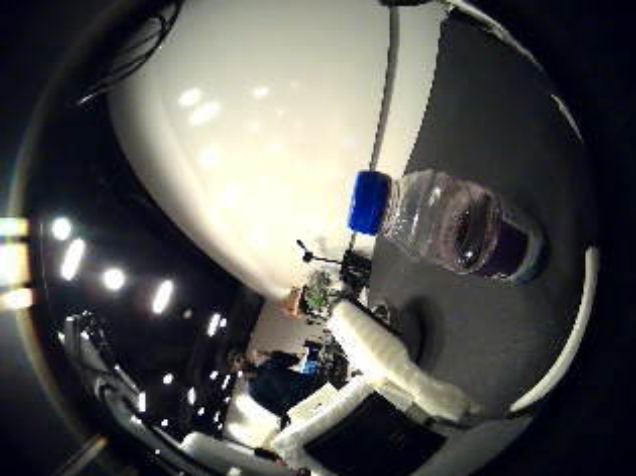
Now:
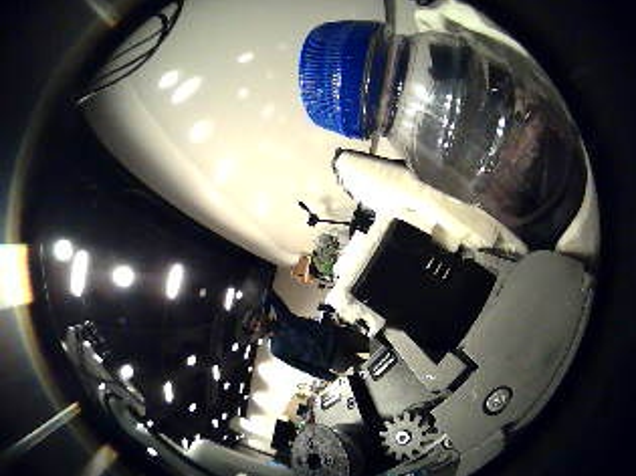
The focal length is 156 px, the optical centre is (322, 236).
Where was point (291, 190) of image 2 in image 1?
[290, 228]
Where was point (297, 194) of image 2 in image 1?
[296, 233]
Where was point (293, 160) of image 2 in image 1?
[296, 203]
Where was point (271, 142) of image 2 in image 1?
[280, 186]
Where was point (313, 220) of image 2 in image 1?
[308, 257]
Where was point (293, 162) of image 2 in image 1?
[296, 205]
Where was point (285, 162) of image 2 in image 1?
[289, 204]
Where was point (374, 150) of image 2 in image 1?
hidden
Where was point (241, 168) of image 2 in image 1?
[248, 203]
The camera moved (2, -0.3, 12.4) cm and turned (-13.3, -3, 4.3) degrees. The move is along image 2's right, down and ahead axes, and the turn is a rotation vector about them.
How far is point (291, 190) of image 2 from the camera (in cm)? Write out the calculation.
Match in image 1: (290, 228)
Lens distortion: small
Without the rotation = (290, 228) rotated by (13.3, 3, -4.3) degrees = (295, 193)
Shift in x = 295 - 291 = 4 px, too small to triangulate
Depth by eye ≈ 111.0 cm
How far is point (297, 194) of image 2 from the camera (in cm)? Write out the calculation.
Match in image 1: (296, 233)
Lens distortion: small
Without the rotation = (296, 233) rotated by (13.3, 3, -4.3) degrees = (302, 198)
Shift in x = 302 - 297 = 5 px, too small to triangulate
Depth by eye ≈ 114.4 cm
